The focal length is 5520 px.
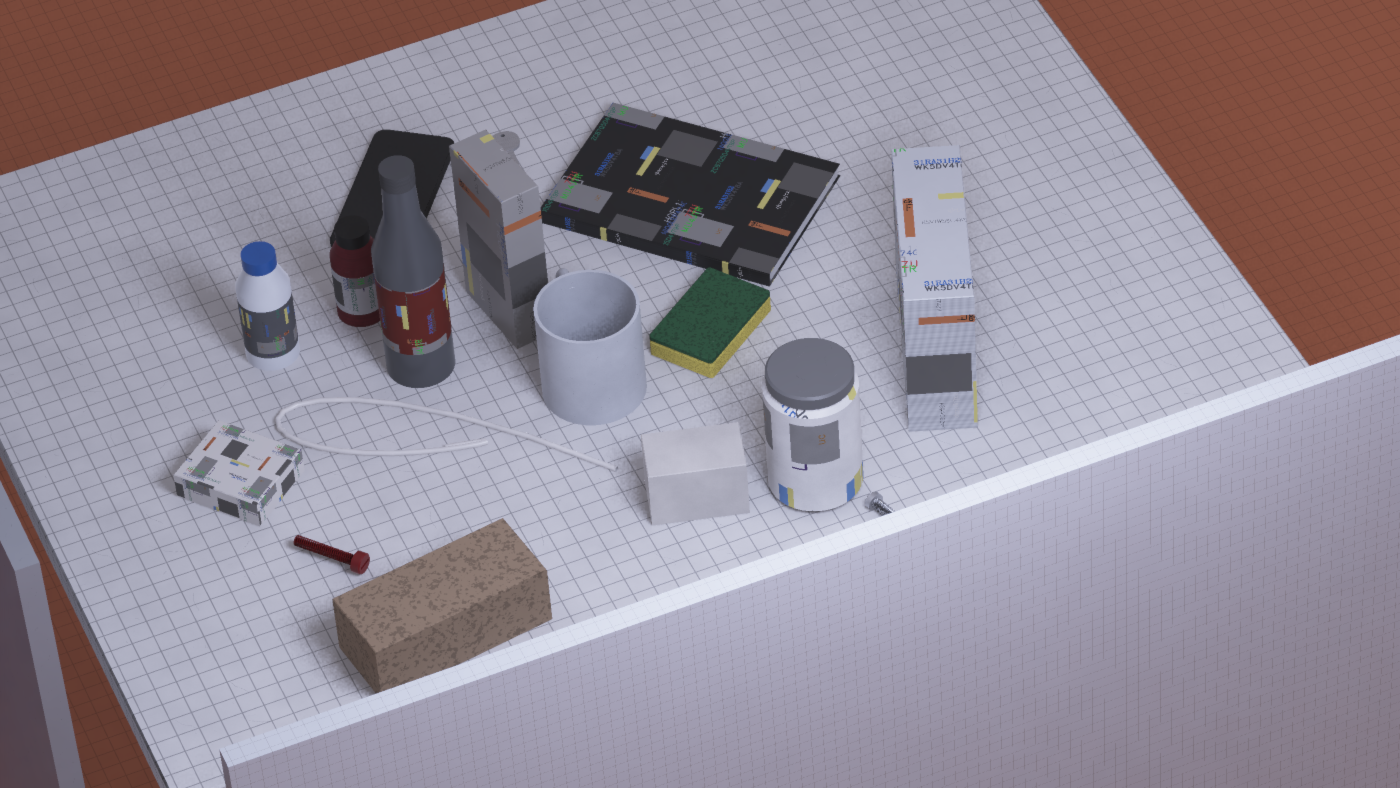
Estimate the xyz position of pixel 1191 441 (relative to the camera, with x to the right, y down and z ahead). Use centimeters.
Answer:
(37.7, 3.6, 423.2)

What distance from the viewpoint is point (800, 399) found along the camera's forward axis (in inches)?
178.55

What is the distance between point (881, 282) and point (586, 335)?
268 millimetres

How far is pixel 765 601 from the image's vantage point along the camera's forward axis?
4.152m

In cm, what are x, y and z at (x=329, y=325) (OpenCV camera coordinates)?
(-32.4, -6.0, 482.2)

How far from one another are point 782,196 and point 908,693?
0.726 m

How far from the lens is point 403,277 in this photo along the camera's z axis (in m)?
4.668

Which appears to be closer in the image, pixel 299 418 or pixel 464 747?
pixel 464 747

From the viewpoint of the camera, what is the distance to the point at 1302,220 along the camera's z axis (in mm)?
5951

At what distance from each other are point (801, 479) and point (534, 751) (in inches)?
20.71

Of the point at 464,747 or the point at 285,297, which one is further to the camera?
the point at 285,297

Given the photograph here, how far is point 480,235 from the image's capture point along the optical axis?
474.6 centimetres

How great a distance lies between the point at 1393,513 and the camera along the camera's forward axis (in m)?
4.391

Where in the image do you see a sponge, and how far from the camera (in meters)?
(710, 322), 4.763 meters

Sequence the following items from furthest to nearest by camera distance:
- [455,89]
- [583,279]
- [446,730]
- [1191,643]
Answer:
[455,89] > [583,279] > [1191,643] > [446,730]

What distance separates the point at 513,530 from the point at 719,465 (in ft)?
0.600

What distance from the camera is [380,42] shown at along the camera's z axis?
624.1 cm

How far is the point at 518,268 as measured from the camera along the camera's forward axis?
4726 millimetres

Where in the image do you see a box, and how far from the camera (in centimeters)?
[443,607], 449.2 centimeters
